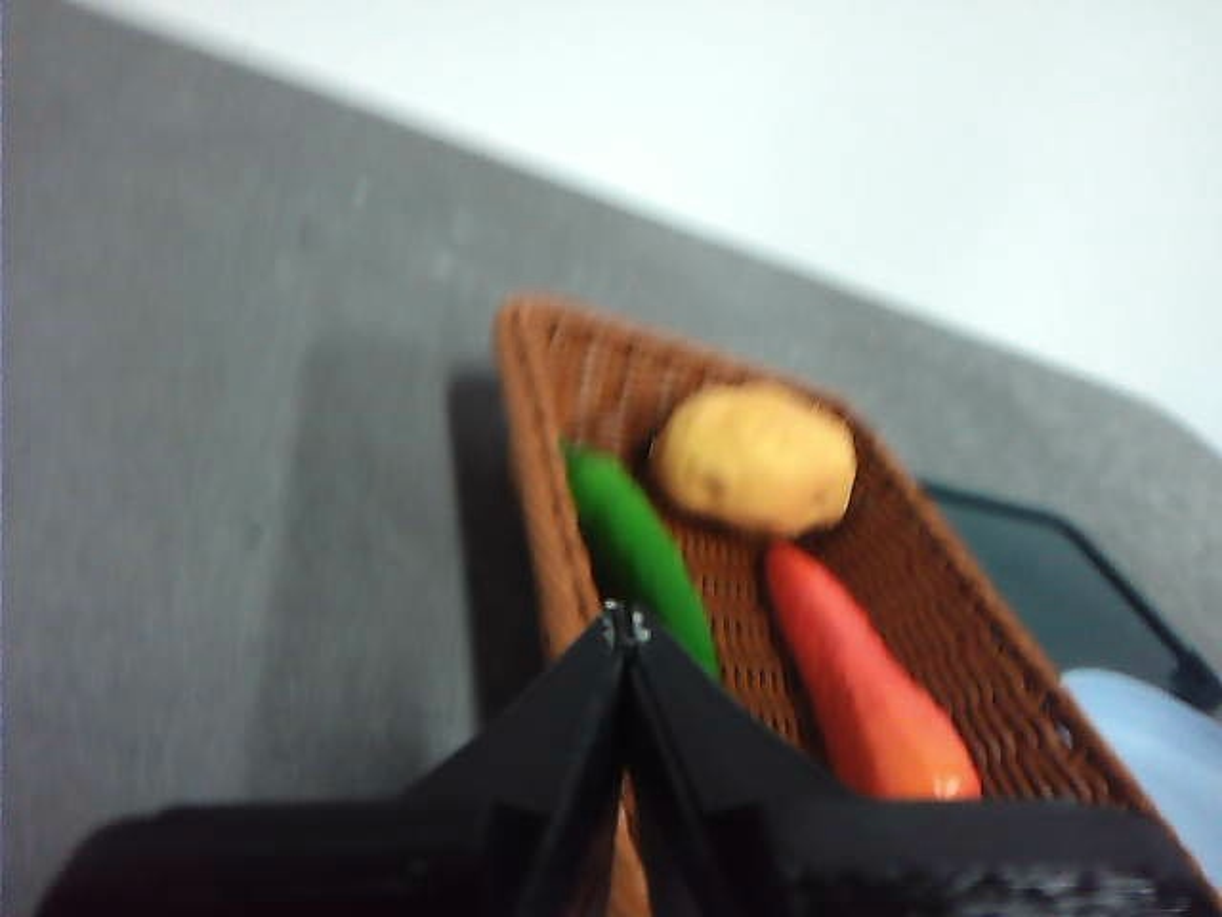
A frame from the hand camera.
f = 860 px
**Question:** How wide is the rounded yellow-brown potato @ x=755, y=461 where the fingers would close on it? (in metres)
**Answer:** 0.089 m

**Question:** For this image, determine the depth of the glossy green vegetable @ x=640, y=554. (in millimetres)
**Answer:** 294 mm

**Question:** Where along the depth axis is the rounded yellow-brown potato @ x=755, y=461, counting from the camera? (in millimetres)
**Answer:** 346 mm

